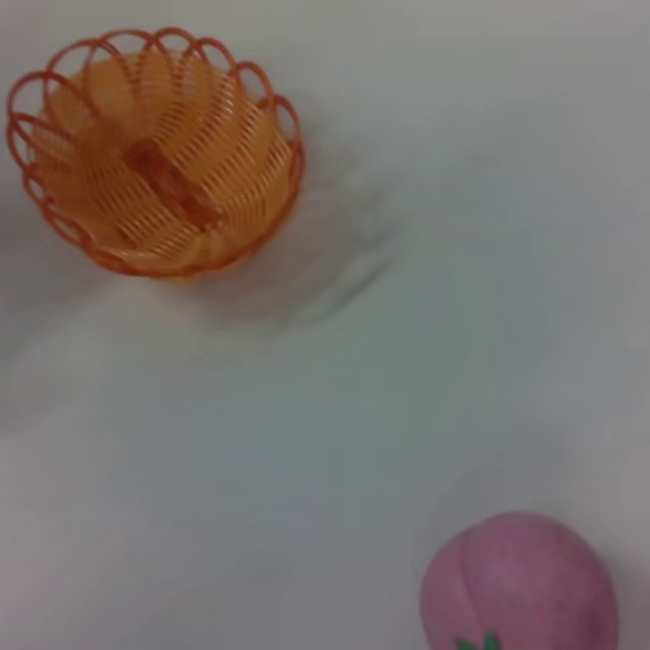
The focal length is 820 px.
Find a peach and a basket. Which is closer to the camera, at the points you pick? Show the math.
Peach: pixel (517, 587), depth ≈ 25.9 cm
Basket: pixel (155, 150), depth ≈ 44.8 cm
Compare the depths: 25.9 < 44.8
Answer: peach
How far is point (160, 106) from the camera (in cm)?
45.5
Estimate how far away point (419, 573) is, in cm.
31.6
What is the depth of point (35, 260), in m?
0.433
